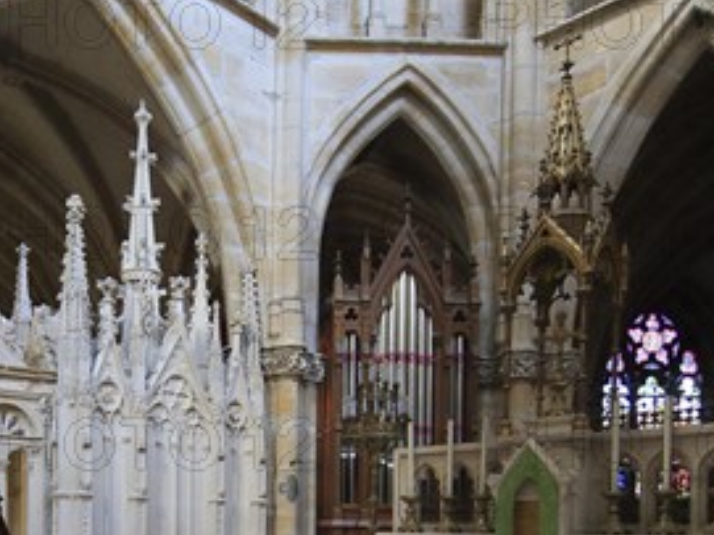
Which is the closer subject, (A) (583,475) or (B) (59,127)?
(A) (583,475)

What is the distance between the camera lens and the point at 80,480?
872cm

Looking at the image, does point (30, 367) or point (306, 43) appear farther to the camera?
point (306, 43)

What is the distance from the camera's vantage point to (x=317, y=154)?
42.7 ft

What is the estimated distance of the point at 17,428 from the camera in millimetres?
8531

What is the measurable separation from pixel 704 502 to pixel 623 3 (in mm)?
7881

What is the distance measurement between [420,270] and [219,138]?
3.29m

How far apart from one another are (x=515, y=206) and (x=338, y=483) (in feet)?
14.1

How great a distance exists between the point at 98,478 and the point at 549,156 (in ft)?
16.2

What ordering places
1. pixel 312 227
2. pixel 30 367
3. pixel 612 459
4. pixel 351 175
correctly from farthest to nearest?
pixel 351 175
pixel 312 227
pixel 30 367
pixel 612 459

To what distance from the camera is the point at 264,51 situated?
42.3ft

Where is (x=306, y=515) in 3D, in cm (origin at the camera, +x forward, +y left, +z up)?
(1210, 63, -308)

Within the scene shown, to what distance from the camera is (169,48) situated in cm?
1149

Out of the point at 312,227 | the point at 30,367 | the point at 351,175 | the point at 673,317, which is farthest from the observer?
the point at 673,317

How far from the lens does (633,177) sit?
16.5m

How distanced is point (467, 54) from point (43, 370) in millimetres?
7553

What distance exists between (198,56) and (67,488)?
5.58 metres

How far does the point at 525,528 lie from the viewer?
22.6 feet

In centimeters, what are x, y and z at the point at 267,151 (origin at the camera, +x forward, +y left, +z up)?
(1275, 118, 150)

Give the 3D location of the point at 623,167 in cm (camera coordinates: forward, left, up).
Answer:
(1284, -324, 123)

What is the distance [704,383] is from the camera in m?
22.3

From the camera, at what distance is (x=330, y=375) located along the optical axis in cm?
1304

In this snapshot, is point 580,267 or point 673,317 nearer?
point 580,267
